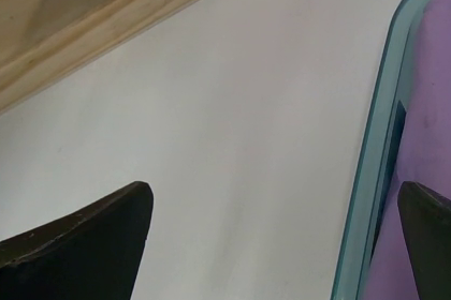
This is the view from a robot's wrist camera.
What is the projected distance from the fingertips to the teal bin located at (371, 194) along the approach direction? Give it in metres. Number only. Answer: 0.051
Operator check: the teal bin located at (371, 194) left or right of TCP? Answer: right
